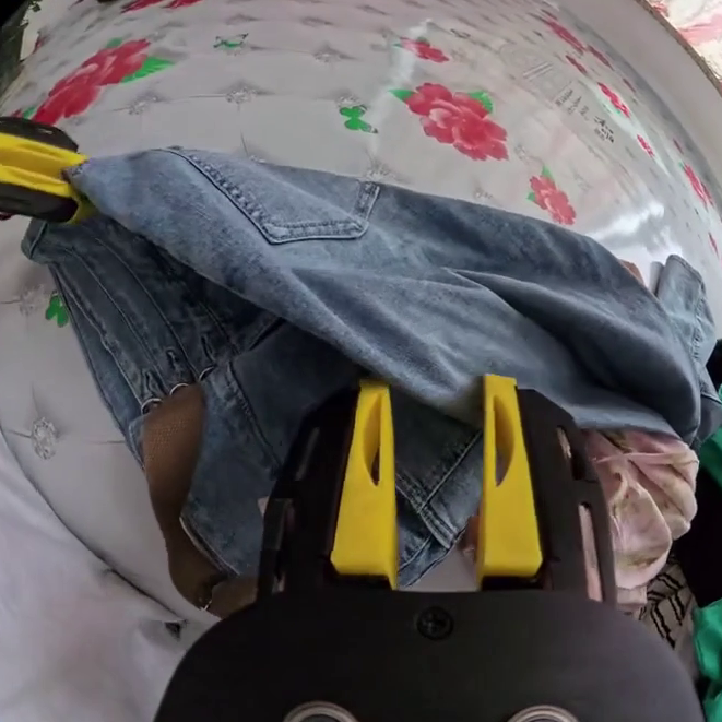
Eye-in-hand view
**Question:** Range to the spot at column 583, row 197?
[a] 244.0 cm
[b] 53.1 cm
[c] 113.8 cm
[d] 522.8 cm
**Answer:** b

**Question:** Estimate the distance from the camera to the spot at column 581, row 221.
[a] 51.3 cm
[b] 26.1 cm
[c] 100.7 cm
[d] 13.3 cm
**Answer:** a

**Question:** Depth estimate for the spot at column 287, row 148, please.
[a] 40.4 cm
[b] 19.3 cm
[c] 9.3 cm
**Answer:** a

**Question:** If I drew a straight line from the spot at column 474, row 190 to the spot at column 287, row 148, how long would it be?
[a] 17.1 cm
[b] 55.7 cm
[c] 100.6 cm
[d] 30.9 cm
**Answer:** d

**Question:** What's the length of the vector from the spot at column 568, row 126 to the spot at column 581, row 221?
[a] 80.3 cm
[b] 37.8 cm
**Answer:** b

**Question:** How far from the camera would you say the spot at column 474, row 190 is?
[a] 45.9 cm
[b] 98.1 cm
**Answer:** a

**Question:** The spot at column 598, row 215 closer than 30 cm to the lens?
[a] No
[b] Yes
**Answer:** a

